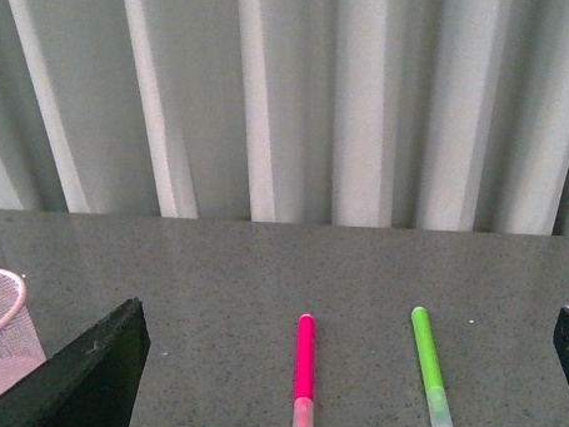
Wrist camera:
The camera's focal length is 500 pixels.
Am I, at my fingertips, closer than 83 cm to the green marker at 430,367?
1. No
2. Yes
2
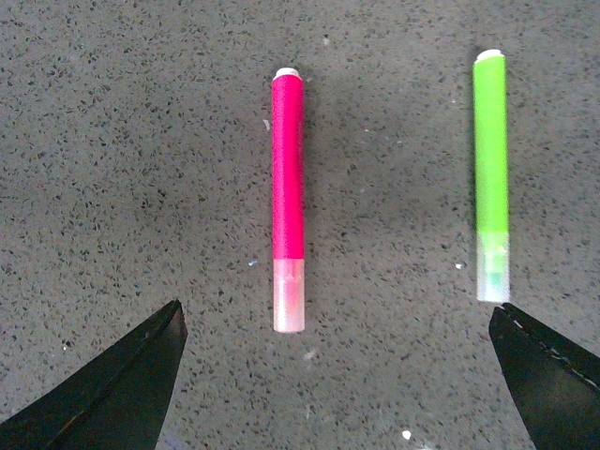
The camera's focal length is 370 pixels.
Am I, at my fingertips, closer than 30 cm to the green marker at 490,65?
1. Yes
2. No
1
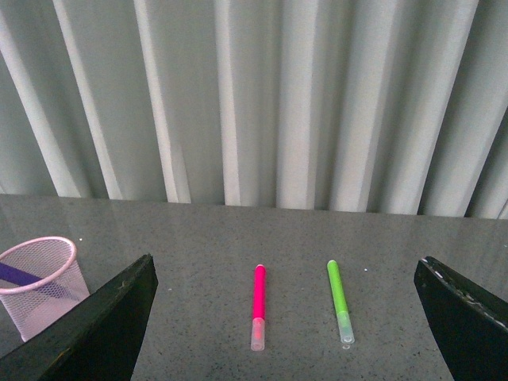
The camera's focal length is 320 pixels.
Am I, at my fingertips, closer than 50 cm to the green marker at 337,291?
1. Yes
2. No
1
